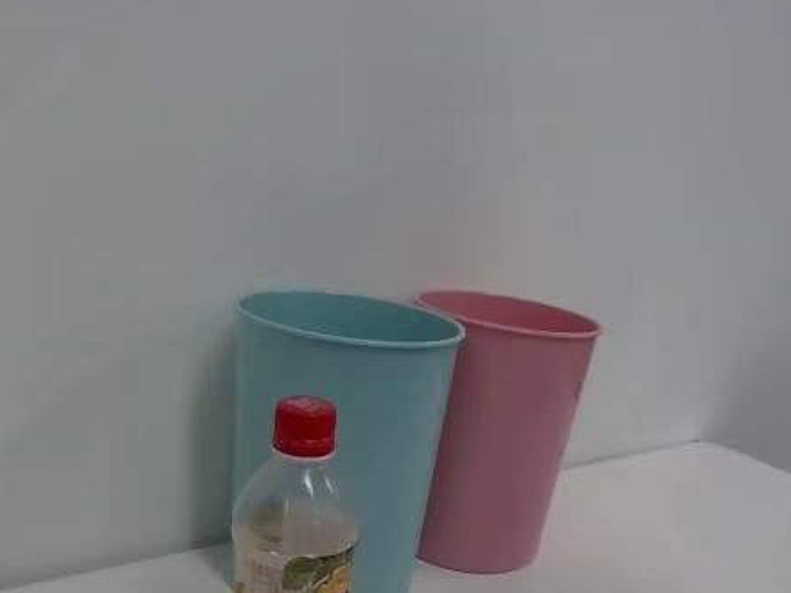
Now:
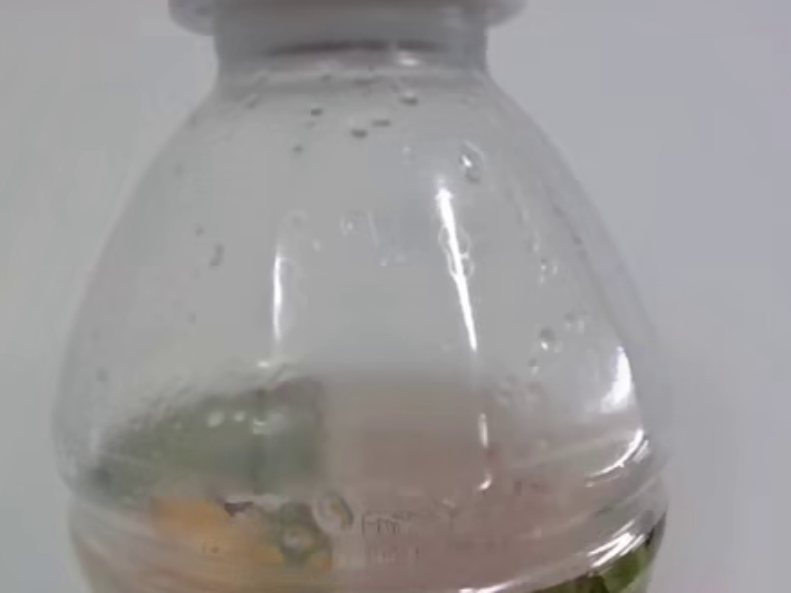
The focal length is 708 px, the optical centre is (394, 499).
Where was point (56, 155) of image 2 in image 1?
out of view
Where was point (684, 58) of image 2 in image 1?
out of view
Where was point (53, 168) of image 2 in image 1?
out of view
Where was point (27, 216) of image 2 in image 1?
out of view
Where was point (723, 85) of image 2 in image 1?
out of view
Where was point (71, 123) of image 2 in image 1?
out of view
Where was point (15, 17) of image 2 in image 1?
out of view
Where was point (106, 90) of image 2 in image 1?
out of view
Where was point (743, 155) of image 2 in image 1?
out of view
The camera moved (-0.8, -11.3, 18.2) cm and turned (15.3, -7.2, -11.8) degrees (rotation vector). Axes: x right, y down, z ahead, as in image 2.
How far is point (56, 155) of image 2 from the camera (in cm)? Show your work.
Match in image 1: out of view, so can't triangulate
Estimated depth ~ 33.3 cm
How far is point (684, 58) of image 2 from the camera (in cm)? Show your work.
Match in image 1: out of view, so can't triangulate
Estimated depth ~ 38.6 cm
